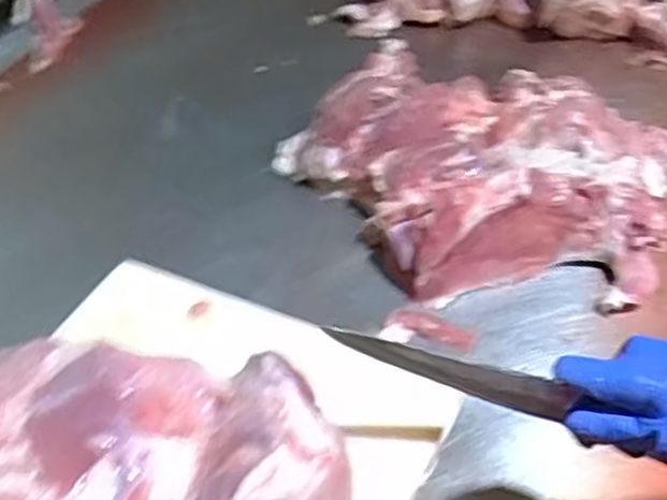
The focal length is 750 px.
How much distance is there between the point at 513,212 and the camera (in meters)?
0.788

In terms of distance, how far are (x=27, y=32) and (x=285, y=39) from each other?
371 mm

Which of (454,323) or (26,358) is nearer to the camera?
(26,358)

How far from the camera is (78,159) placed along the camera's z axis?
108.0 centimetres

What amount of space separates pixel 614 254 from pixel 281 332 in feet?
1.342

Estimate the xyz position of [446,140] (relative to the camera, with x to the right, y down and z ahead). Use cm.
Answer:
(12.8, -12.4, 84.0)

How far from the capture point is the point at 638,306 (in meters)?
0.757

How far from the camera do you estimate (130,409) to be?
0.490 m

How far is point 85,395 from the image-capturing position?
491 mm

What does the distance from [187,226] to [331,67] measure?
0.323m

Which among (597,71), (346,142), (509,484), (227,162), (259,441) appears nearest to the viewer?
(259,441)

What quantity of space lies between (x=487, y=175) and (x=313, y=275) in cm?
21.7

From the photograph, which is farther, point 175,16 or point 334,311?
point 175,16

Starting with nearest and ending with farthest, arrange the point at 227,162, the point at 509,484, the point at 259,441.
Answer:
the point at 259,441 < the point at 509,484 < the point at 227,162

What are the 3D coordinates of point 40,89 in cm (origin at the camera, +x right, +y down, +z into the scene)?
(-38.7, -21.6, 110.0)

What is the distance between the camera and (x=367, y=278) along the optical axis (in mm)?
833

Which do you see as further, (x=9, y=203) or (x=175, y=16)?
(x=175, y=16)

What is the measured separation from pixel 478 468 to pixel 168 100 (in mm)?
685

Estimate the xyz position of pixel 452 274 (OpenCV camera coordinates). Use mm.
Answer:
(130, 26, 803)

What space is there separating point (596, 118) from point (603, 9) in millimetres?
300

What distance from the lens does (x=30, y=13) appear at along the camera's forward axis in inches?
47.11

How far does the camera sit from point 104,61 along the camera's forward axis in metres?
1.142

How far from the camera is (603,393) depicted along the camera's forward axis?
0.432 m
